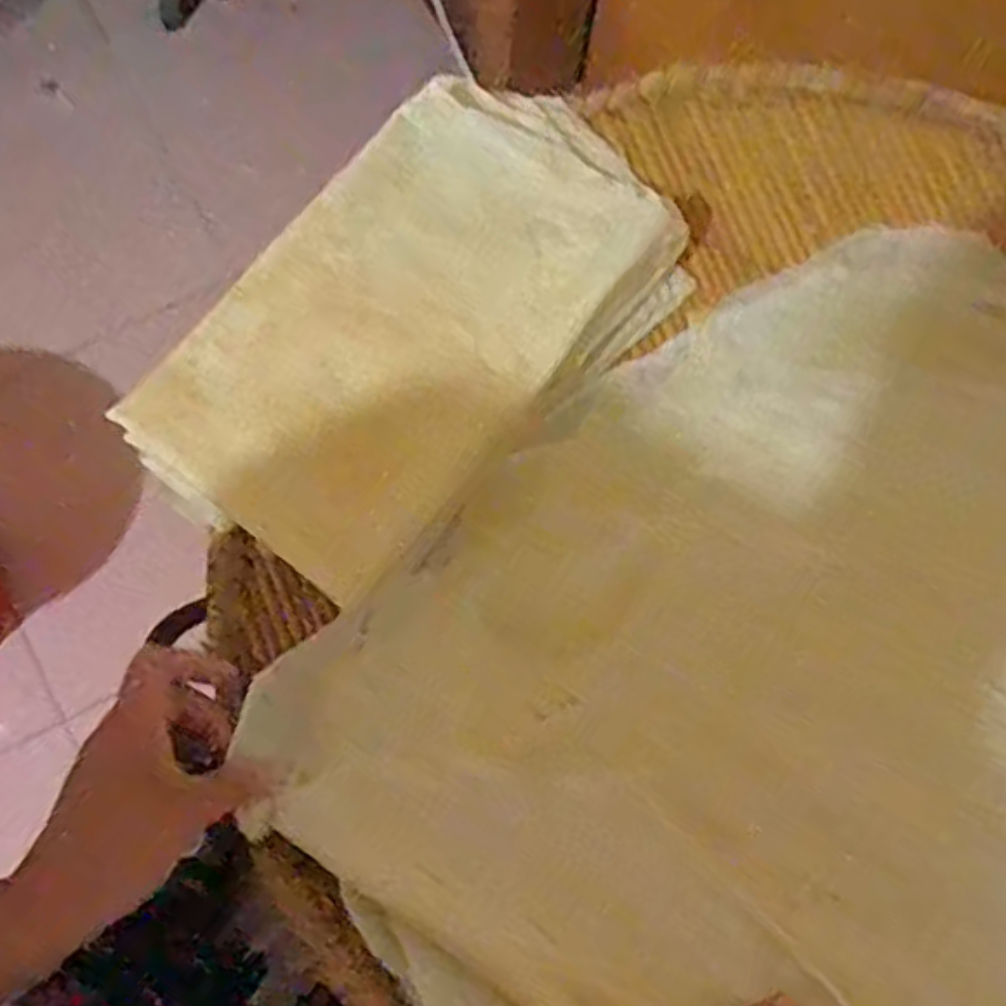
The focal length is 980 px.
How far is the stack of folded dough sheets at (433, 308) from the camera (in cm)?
52.5
